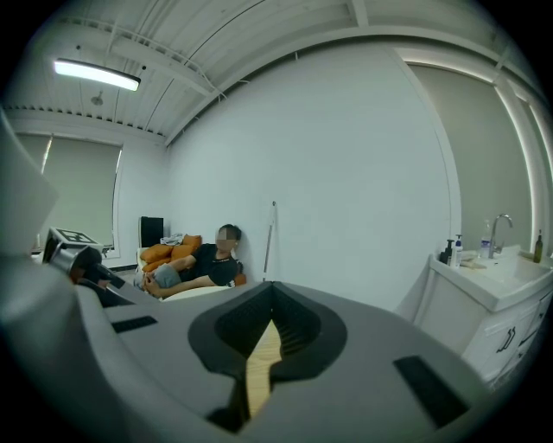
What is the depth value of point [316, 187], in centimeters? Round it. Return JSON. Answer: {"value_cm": 77}
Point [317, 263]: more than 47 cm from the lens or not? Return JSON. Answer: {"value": true}
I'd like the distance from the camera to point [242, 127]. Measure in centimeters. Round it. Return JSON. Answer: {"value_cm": 109}
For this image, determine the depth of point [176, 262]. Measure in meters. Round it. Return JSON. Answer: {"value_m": 0.76}
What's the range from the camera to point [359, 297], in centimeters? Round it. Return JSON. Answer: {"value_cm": 63}
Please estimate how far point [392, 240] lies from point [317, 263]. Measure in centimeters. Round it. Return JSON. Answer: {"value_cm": 45}
